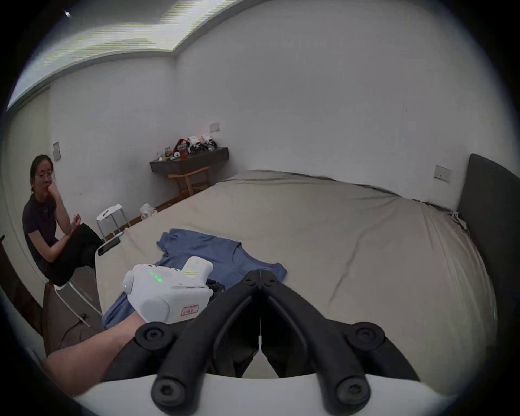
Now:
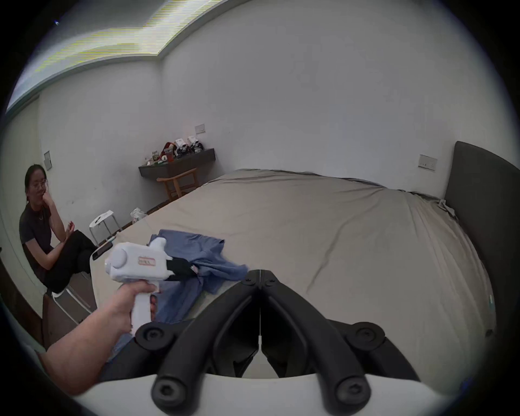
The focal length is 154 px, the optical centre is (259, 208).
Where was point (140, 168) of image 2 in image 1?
[151, 163]
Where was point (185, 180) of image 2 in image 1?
[197, 178]
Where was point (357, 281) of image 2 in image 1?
[375, 292]
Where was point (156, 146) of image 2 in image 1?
[169, 143]
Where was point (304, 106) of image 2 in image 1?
[323, 108]
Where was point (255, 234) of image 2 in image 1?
[272, 239]
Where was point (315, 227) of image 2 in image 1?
[333, 235]
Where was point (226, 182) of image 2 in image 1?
[240, 182]
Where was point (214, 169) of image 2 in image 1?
[227, 168]
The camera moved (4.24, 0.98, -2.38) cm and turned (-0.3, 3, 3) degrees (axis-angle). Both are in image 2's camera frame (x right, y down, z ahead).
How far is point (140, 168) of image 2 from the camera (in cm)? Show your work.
In image 1: (151, 163)
Lens distortion: too large to triangulate
Depth by eye ~ 160.1 cm
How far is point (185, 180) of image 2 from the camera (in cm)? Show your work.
In image 1: (197, 178)
Lens distortion: too large to triangulate
Depth by eye ~ 157.9 cm
